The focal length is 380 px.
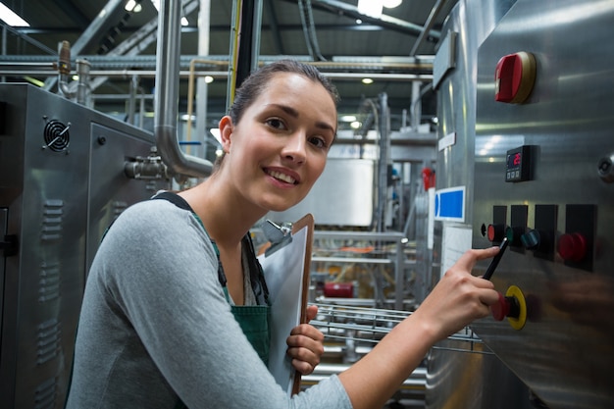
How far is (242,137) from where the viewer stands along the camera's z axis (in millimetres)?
676

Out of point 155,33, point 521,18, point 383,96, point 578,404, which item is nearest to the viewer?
point 578,404

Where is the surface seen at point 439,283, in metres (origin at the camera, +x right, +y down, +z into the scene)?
(0.20, 0.12, 0.58)

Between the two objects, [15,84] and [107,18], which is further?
[107,18]

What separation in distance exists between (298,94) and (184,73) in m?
1.95

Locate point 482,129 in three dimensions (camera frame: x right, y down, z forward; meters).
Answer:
(0.36, -0.15, 0.79)

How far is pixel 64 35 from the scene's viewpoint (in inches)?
77.4

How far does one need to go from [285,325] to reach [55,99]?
1043mm

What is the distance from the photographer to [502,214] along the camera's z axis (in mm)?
681

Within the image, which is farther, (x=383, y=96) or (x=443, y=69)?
(x=383, y=96)

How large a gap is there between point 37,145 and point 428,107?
277 inches

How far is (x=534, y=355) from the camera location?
57cm

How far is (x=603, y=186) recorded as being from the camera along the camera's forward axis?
439 millimetres

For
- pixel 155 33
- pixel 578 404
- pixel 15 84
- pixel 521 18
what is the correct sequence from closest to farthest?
1. pixel 578 404
2. pixel 521 18
3. pixel 15 84
4. pixel 155 33

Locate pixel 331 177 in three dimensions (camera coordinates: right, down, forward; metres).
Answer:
(0.20, -0.23, 3.17)

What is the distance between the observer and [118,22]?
7.35ft

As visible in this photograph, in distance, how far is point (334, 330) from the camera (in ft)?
7.97

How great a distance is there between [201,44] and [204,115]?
0.50 m

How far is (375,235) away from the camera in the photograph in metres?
2.47

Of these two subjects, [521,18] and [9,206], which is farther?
[9,206]

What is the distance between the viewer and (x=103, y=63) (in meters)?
2.44

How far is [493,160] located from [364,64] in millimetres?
1720

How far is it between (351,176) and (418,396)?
169cm
